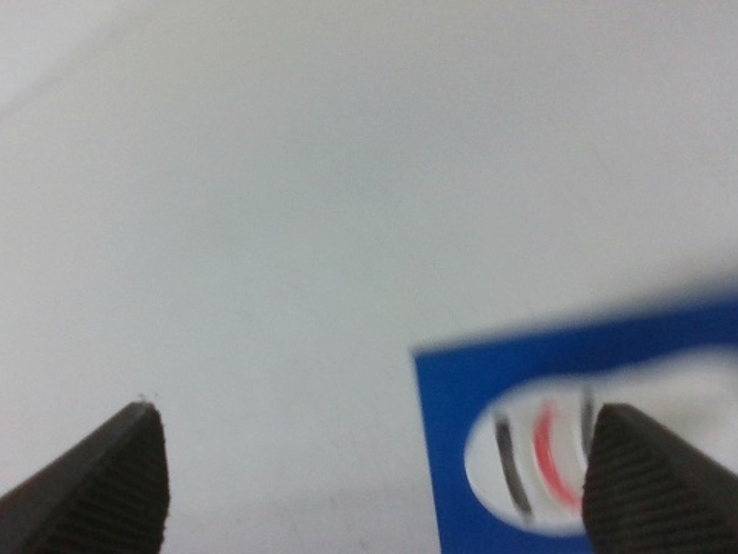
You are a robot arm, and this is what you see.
<question>Nearer to camera: the point at column 189, row 425, or the point at column 732, row 302?</question>
<answer>the point at column 732, row 302</answer>
<question>how far away is the point at column 729, row 51 from the camera in this shot
(in cm)</question>
<answer>28.4 cm</answer>
<question>What distance is the point at column 552, row 279 from the camera at? (in cm)</question>
<answer>31.1 cm</answer>
<question>How do the point at column 105, row 303 and the point at column 591, row 425 compare, which is closer to the camera?</question>
<answer>the point at column 591, row 425</answer>
